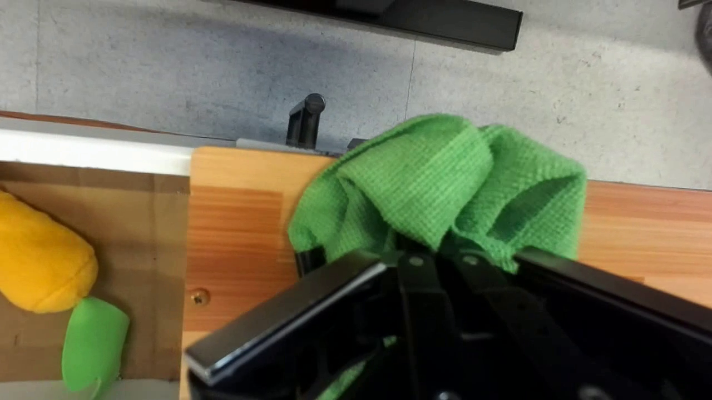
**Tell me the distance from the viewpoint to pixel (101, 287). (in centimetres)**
25.3

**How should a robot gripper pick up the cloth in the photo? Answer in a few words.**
Pinch a raised fold, then lift

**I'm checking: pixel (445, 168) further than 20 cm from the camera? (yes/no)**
no

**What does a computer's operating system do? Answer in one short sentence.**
It manages the computer's hardware and lets other programs run.

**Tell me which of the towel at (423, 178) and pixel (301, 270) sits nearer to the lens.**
towel at (423, 178)

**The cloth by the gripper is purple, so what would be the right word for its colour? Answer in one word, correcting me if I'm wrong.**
Green

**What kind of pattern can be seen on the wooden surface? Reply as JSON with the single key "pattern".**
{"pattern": "wood grain"}

